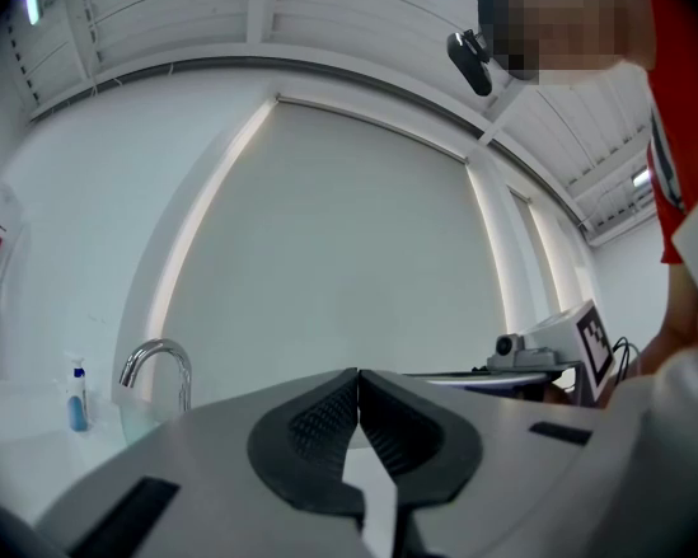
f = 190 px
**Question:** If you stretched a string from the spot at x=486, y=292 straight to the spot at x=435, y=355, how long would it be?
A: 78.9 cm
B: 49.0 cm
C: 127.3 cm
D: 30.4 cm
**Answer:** B

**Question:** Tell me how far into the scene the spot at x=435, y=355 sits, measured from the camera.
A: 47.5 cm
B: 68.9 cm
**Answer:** B

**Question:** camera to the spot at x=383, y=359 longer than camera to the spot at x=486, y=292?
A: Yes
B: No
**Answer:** B

